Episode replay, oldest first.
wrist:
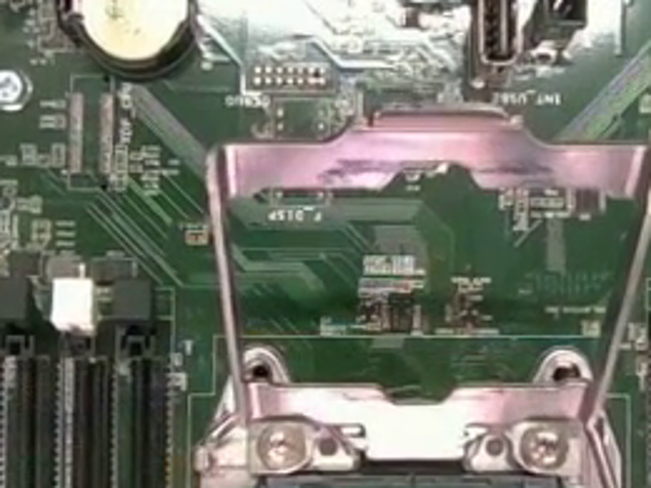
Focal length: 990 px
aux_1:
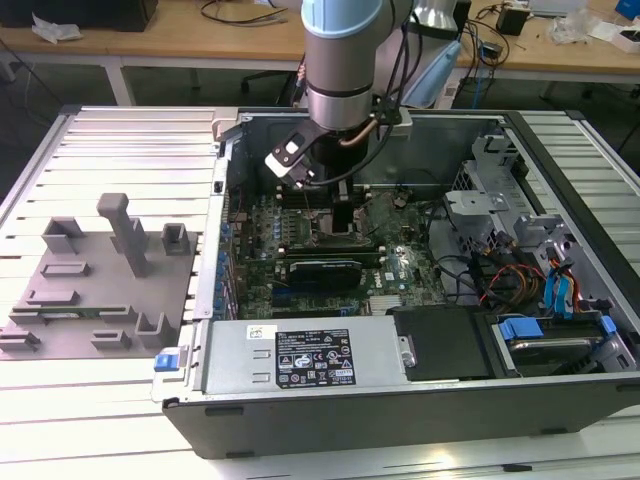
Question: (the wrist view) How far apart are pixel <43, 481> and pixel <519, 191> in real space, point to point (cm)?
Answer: ~10.2cm

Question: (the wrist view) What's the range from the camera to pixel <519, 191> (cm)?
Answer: ~18.5cm

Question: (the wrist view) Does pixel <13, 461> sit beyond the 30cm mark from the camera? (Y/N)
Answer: N

